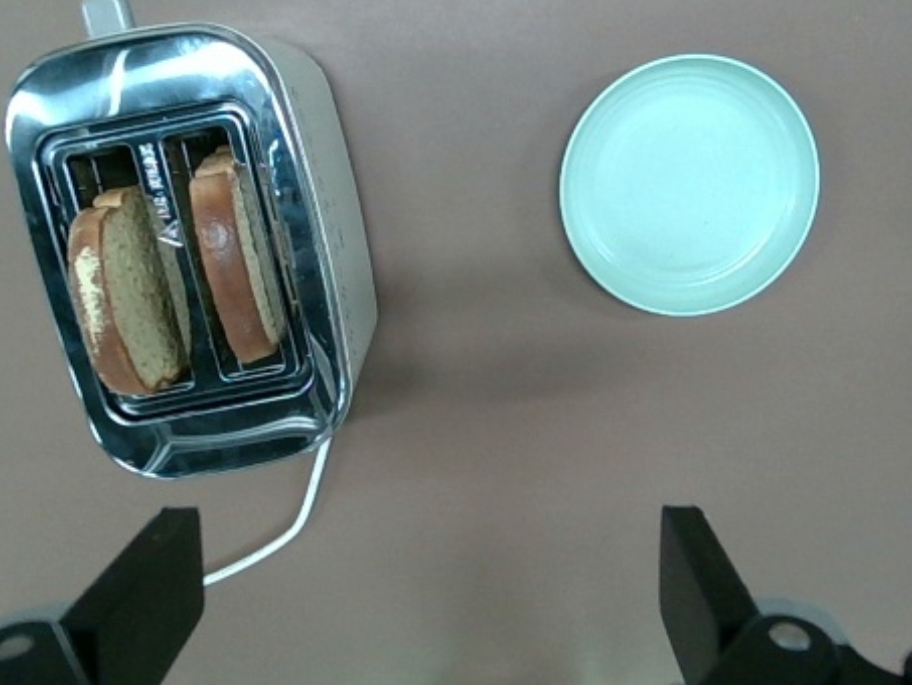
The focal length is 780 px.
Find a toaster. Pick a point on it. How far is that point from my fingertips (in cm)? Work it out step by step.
Where the fingertips would meet: pixel (434, 523), depth ≈ 16.4 cm
Toaster: pixel (129, 107), depth ≈ 40.3 cm
Ahead = object depth − fingertip depth = 40.3 − 16.4 = 23.9 cm
Right of the fingertips ≈ -17.3 cm
Down from the fingertips ≈ -12.5 cm
Total distance = √(ahead² + right² + down²) = √(23.9² + (-17.3)² + (-12.5)²) = 32.0 cm
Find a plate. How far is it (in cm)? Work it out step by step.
Pixel: (689, 164)
Edges: (689, 55), (689, 315)
Span in the image = 315 − 55 = 260 px
Actual span ≈ 19.9 cm
Depth = focal length × actual span / span in the image = 780 × 19.9 / 260 = 59.7 cm
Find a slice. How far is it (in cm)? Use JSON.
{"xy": [121, 295], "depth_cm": 38.8}
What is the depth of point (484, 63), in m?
0.588
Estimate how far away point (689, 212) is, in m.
0.609
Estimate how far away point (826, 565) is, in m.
0.674
